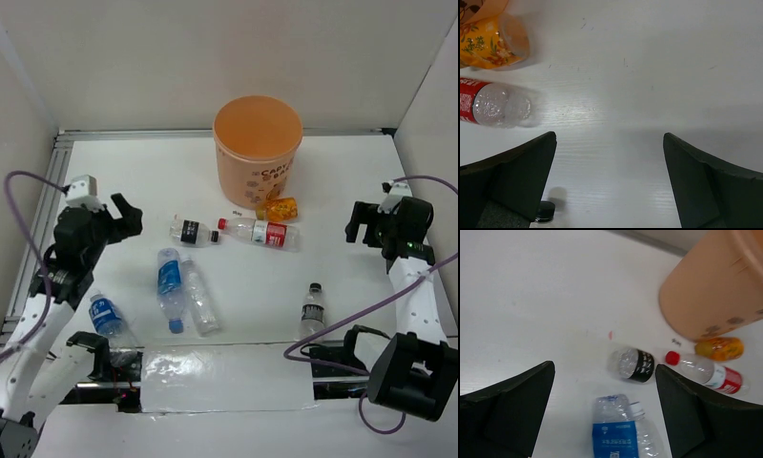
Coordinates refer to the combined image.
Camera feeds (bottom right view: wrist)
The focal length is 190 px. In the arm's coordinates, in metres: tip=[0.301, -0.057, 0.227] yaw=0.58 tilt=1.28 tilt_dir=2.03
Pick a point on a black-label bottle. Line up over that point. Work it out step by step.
Black-label bottle: pixel (634, 364)
Going straight down, the gripper lands at: (565, 394)
Offset right in the image: about 0.116 m
Offset up in the image: about 0.054 m
Image right, in the arm's axes = (cos(yaw), sin(yaw)) = (cos(0.58), sin(0.58)) = (0.836, 0.548)
Image up, in the arm's axes = (-sin(yaw), cos(yaw)) = (-0.548, 0.836)
Move = offset right * image right + offset up * image up = 0.116 * (0.836, 0.548) + 0.054 * (-0.548, 0.836) = (0.067, 0.109) m
Goal = tip + move = (0.301, -0.057) + (0.067, 0.109) = (0.368, 0.052) m
Length of the move = sqrt(0.067^2 + 0.109^2) = 0.128 m
Already lined up (within 0.02 m)? 0.128 >= 0.02, so no
